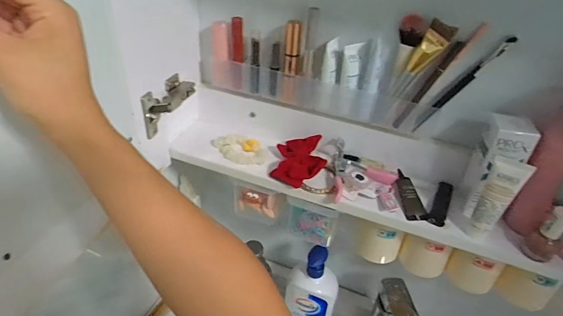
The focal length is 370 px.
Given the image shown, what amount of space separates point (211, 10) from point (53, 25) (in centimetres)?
32.0

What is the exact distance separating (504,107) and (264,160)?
1.067 ft

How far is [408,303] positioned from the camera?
0.577m

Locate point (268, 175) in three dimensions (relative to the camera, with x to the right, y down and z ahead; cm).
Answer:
(-1.8, 2.3, 50.2)

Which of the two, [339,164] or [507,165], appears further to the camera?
[339,164]

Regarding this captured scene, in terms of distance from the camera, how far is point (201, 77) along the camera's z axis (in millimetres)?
577

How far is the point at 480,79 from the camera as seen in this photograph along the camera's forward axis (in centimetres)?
50.3

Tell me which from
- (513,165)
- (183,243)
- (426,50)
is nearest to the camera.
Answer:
(183,243)

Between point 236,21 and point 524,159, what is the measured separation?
386 millimetres

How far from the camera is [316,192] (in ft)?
1.608

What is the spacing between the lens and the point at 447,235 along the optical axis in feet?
1.484

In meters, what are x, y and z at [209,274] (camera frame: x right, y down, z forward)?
(-0.055, 0.088, 0.284)

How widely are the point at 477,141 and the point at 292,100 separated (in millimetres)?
241

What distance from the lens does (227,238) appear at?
29.5cm

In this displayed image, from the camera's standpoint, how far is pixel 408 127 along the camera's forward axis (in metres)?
0.486

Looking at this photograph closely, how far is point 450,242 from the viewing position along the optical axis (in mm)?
458

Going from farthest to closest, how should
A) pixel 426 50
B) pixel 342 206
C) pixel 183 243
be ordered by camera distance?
pixel 342 206 > pixel 426 50 > pixel 183 243

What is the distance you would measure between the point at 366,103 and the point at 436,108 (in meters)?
0.086

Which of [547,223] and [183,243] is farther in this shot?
[547,223]

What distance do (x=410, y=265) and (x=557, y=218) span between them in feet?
0.679

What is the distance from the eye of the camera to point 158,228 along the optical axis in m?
0.277

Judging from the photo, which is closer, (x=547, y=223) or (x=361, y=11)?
(x=547, y=223)

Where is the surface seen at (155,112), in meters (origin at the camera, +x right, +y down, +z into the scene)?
(-0.163, -0.060, 0.485)
